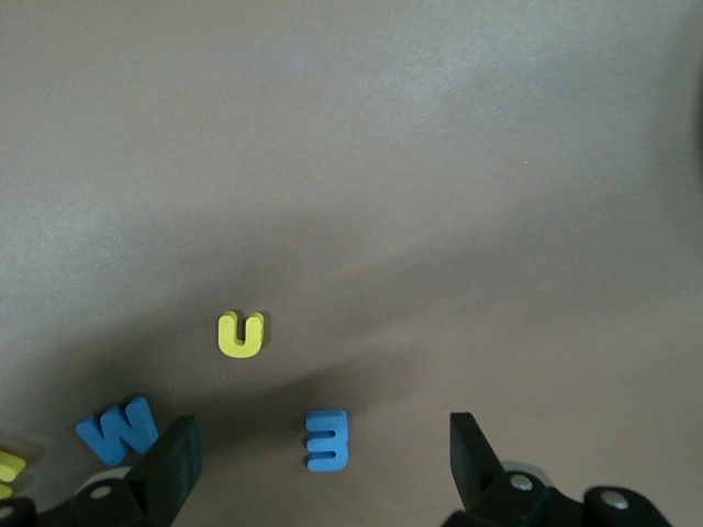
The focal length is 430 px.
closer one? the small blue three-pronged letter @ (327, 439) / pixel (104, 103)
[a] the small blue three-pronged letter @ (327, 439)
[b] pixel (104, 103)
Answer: b
